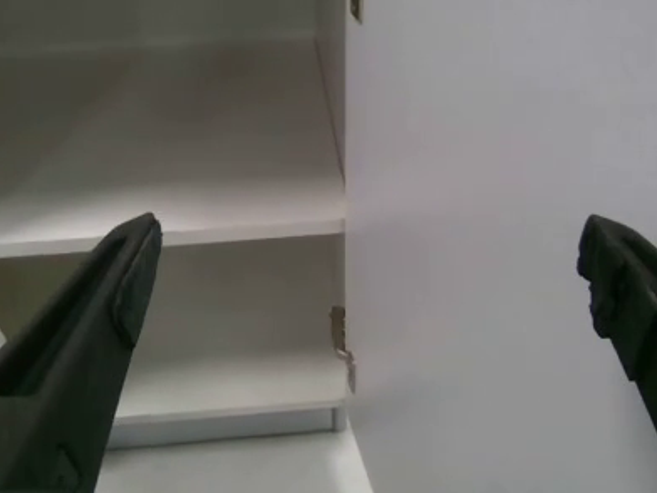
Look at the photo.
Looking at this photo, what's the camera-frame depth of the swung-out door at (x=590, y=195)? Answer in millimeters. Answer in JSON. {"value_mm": 169}
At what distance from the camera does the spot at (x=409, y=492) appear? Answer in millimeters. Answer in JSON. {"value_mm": 451}
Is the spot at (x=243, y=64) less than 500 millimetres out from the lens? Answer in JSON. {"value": false}
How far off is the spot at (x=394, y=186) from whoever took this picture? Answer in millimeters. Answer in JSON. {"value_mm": 356}
